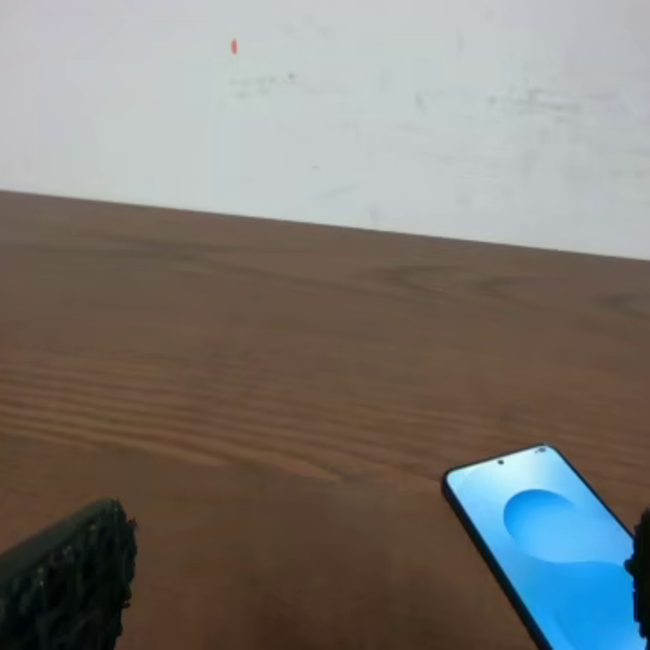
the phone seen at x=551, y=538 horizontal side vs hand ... Right.
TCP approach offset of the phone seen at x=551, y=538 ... 0.141 metres.
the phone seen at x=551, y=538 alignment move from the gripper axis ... Right by 0.080 metres; down by 0.148 metres.
